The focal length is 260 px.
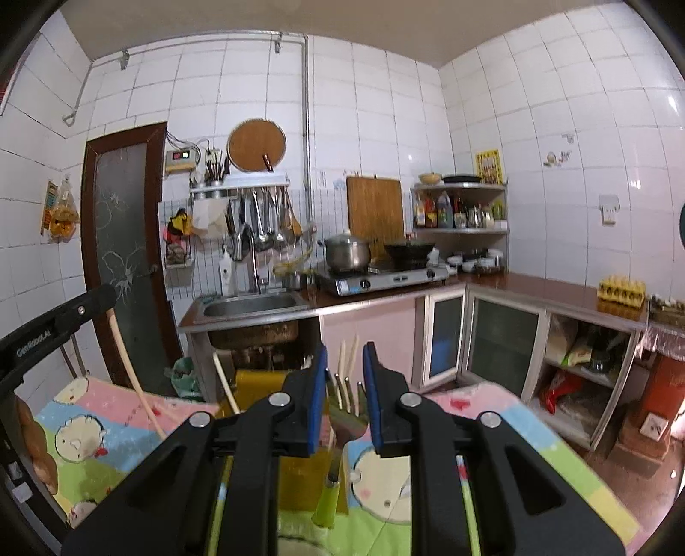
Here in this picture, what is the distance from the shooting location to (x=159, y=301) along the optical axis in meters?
1.32

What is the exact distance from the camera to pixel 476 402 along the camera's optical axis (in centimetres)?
39.1

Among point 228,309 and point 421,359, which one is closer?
point 228,309

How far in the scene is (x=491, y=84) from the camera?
141.7 cm

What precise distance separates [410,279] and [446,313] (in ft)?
1.02

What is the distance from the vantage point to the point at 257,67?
129.7 cm

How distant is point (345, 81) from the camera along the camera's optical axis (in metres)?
1.56

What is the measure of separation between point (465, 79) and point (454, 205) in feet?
4.09

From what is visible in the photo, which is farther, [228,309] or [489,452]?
[228,309]

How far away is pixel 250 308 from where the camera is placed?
1.16 metres

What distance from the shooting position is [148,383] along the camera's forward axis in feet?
4.43

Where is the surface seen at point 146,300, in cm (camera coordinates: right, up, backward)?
(-122.4, -12.2, -130.1)

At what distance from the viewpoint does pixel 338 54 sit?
1.49 m

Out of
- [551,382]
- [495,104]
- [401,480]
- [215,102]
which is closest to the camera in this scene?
[401,480]

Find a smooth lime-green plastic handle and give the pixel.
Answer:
(327, 503)

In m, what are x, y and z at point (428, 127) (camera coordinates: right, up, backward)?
(0.728, 1.314, -1.898)

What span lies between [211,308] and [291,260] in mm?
578

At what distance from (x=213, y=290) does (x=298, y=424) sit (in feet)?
5.17
